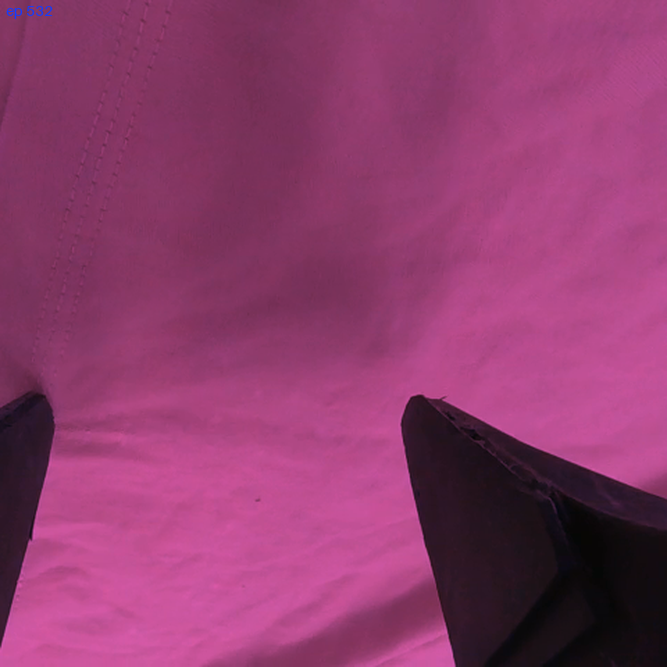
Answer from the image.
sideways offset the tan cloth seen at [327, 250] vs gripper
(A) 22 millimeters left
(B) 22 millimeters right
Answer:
(B)
